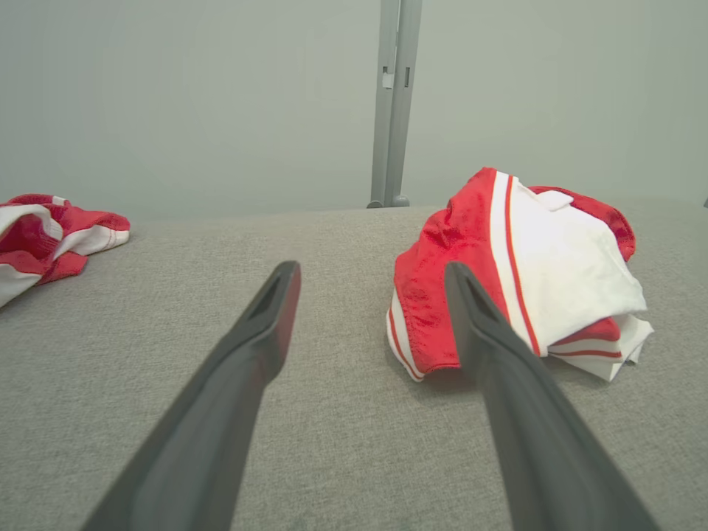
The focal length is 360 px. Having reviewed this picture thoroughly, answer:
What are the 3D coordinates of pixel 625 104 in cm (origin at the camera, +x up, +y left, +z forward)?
(33.6, -56.4, 71.2)

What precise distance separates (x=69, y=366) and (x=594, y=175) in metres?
0.975

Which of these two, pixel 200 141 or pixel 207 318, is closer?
pixel 207 318

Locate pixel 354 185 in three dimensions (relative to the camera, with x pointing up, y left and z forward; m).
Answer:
(0.162, -0.001, 0.723)

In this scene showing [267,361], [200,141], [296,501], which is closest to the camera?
[267,361]

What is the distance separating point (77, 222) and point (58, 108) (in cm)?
33.9

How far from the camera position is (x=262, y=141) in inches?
24.56

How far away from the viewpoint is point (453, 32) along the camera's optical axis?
576 millimetres

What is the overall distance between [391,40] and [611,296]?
54.1 cm

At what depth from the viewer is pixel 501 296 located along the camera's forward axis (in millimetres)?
210

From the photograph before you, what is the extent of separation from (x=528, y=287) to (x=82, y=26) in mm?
630

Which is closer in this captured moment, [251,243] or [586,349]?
[586,349]

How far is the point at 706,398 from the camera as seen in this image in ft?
0.714

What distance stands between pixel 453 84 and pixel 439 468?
63.1 centimetres

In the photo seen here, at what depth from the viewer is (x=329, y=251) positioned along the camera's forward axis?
0.338 metres

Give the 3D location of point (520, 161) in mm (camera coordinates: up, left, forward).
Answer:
(221, -351, 746)

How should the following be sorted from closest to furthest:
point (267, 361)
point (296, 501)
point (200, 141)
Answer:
1. point (267, 361)
2. point (296, 501)
3. point (200, 141)

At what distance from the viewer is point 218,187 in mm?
653

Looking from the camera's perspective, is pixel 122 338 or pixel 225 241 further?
pixel 225 241

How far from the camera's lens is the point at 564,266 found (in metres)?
0.222

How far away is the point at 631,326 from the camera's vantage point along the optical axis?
235 mm

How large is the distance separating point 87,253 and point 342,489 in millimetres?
299

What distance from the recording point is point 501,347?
7.9cm
